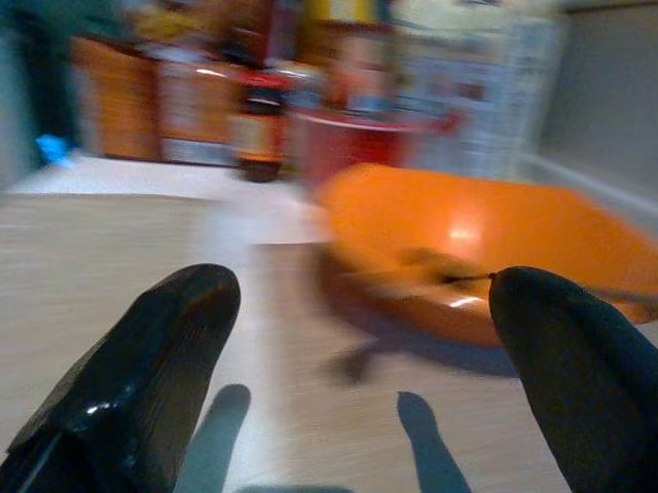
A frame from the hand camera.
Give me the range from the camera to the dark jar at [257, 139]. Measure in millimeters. ~452 millimeters
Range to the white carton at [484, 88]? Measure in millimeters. ~430 millimeters
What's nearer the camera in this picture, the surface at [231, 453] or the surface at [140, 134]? the surface at [231, 453]
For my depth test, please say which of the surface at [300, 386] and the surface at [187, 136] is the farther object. the surface at [187, 136]
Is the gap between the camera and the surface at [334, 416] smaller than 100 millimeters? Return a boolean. false
